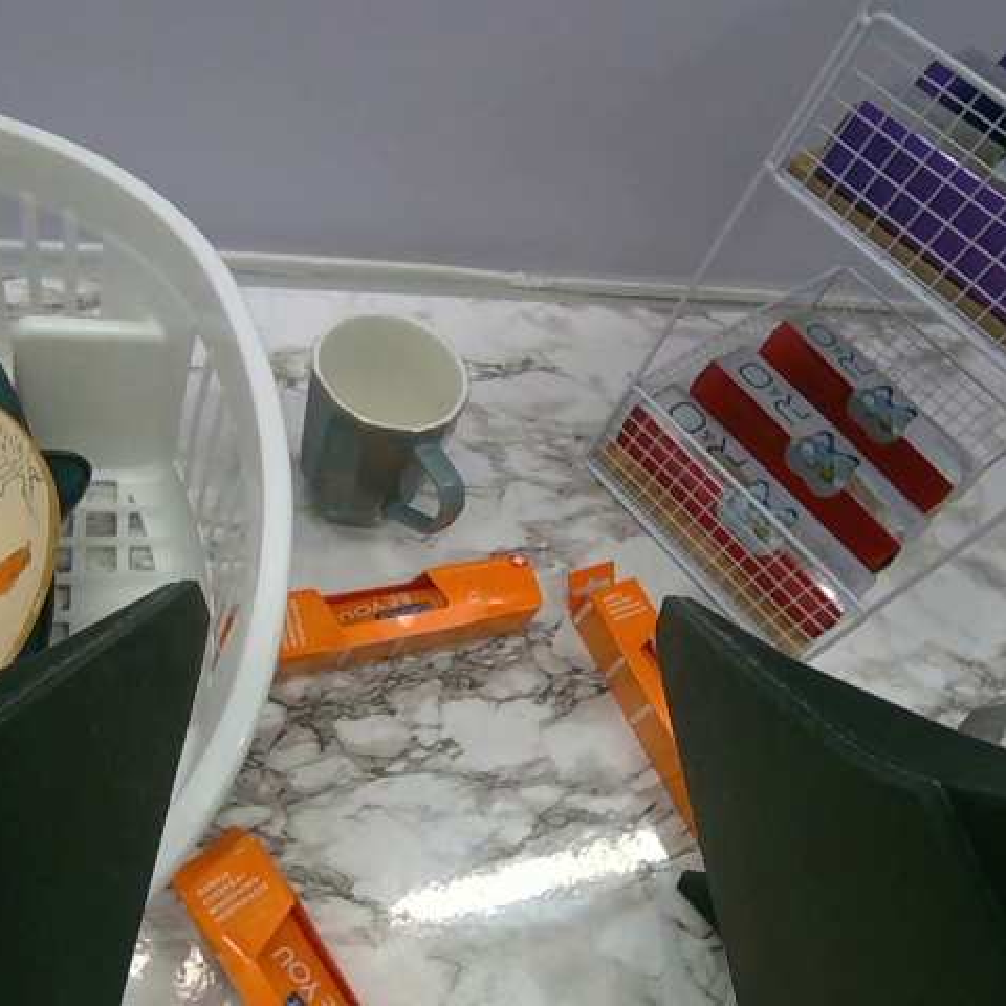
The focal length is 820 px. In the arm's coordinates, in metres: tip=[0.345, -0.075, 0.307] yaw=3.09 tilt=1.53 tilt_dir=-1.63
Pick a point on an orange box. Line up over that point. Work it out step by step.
Orange box: at (252, 921)
Where the gripper would land: (276, 910)
Offset right in the image ≈ -0.010 m
Offset up in the image ≈ -0.005 m
Image right, in the arm's axes = (cos(yaw), sin(yaw)) = (cos(3.09), sin(3.09)) = (-0.999, 0.052)
Image up, in the arm's axes = (-sin(yaw), cos(yaw)) = (-0.052, -0.999)
Move = offset right × image right + offset up × image up = -0.010 × (-0.999, 0.052) + (-0.005) × (-0.052, -0.999) = (0.010, 0.004) m
Goal = tip + move = (0.345, -0.075) + (0.010, 0.004) = (0.355, -0.071) m
Length of the move = √(0.010² + 0.004²) = 0.011 m
Lined up before moving (within 0.02 m)? 0.011 < 0.02, so yes
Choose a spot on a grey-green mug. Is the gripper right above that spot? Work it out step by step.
Grey-green mug: at (386, 397)
Where the gripper would land: (276, 910)
Offset right in the image ≈ 0.019 m
Offset up in the image ≈ 0.242 m
Image right, in the arm's axes = (cos(yaw), sin(yaw)) = (cos(3.09), sin(3.09)) = (-0.999, 0.052)
Image up, in the arm's axes = (-sin(yaw), cos(yaw)) = (-0.052, -0.999)
Move = offset right × image right + offset up × image up = 0.019 × (-0.999, 0.052) + 0.242 × (-0.052, -0.999) = (-0.032, -0.241) m
Goal = tip + move = (0.345, -0.075) + (-0.032, -0.241) = (0.313, -0.316) m
Length of the move = √((-0.032)² + (-0.241)²) = 0.243 m
Lined up (within 0.02 m)? 0.243 ≥ 0.02, so no
